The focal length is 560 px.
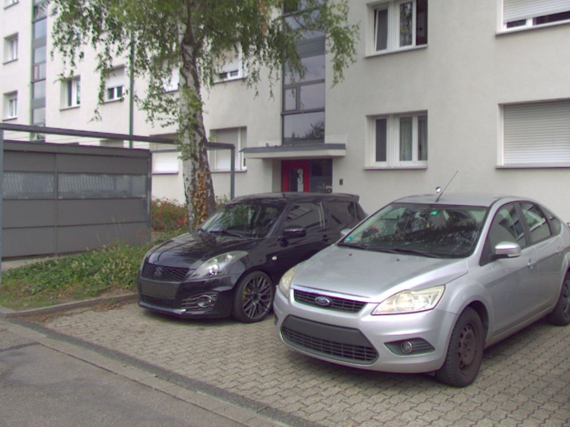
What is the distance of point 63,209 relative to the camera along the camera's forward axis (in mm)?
11962

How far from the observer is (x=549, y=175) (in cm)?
1077

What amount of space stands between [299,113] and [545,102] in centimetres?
649

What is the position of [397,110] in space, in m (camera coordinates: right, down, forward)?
(2.68, -2.37, 13.06)

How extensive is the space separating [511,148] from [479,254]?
771 centimetres

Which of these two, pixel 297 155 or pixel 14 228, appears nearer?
pixel 14 228

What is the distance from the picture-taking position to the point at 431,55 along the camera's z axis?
12385mm

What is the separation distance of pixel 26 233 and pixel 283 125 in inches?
287

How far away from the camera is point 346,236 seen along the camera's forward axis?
6059 millimetres

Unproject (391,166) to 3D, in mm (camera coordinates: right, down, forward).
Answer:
(2630, -1109, 13569)

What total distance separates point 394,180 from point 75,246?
23.7 ft

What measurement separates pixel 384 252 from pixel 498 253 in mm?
995

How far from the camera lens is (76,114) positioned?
2361 centimetres

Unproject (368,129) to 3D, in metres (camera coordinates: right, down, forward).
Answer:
(2.10, -2.05, 13.84)

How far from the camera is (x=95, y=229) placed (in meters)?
12.5

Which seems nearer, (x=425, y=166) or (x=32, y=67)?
(x=425, y=166)

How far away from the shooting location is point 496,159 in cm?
1152

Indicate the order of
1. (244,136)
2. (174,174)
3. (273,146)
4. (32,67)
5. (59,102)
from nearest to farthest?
(273,146) → (244,136) → (174,174) → (59,102) → (32,67)

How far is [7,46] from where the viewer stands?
1136 inches

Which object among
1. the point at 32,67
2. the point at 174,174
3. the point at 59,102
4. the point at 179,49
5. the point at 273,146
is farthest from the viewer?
the point at 32,67

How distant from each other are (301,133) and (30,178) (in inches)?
316

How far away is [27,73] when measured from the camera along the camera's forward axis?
26789mm

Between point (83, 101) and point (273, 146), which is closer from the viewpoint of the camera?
point (273, 146)
